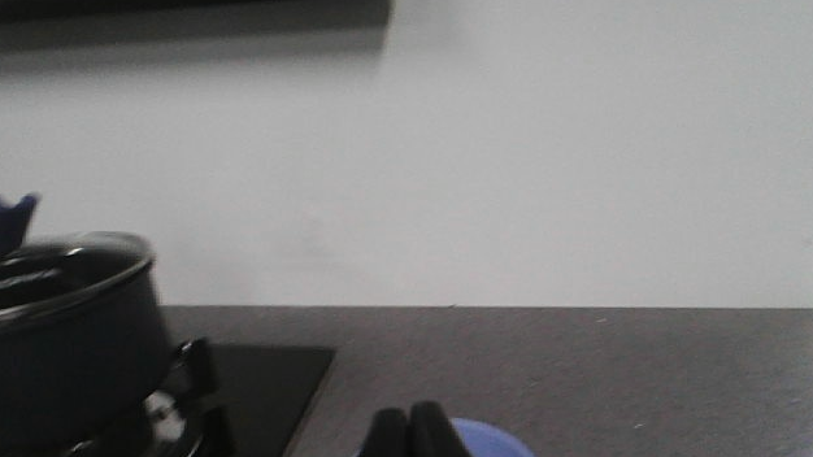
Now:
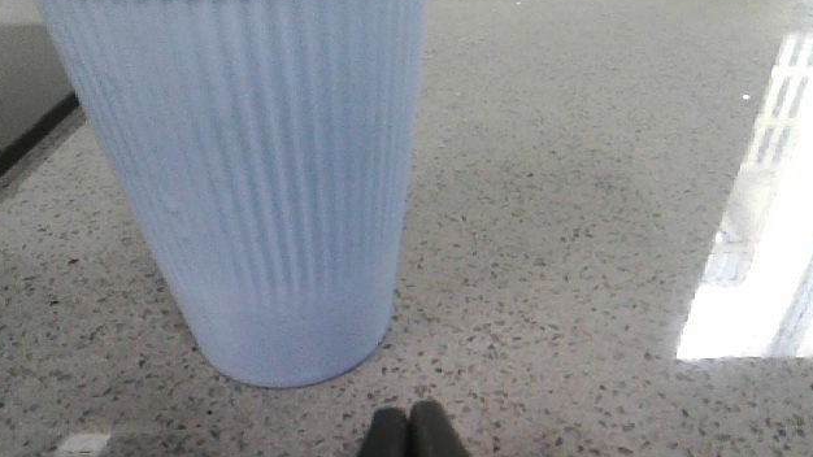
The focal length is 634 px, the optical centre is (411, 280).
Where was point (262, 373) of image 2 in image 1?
out of view
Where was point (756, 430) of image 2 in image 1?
out of view
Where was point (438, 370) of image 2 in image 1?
out of view
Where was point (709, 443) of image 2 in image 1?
out of view
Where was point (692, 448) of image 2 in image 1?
out of view
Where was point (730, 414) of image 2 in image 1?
out of view
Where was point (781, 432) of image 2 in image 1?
out of view
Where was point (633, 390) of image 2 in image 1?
out of view
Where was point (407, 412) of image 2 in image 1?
on the gripper
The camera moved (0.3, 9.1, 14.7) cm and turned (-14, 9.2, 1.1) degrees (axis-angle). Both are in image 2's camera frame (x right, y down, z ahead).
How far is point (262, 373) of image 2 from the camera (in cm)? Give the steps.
In image 1: out of view, so can't triangulate
Depth by eye ≈ 16.6 cm
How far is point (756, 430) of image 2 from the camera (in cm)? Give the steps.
In image 1: out of view, so can't triangulate
Depth by eye ≈ 15.9 cm
